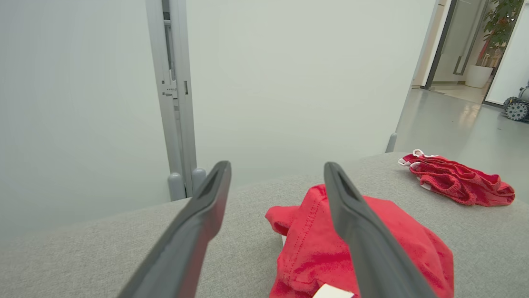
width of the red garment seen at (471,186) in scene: 6.5 centimeters
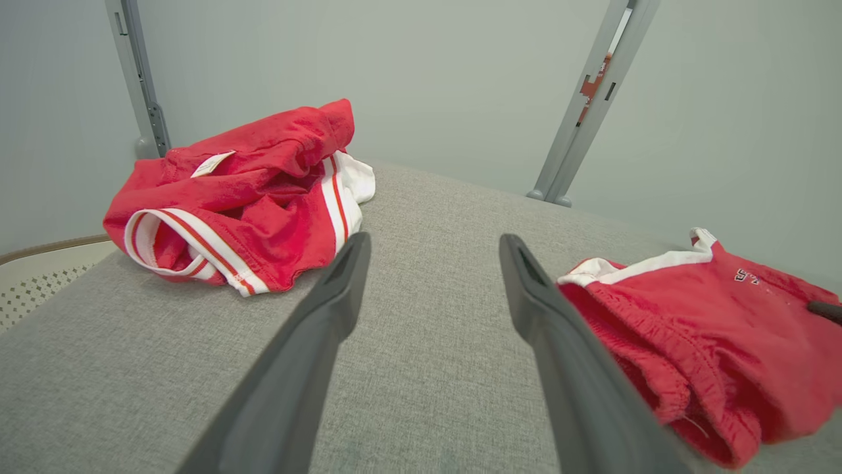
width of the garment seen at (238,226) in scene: 21.4 centimeters
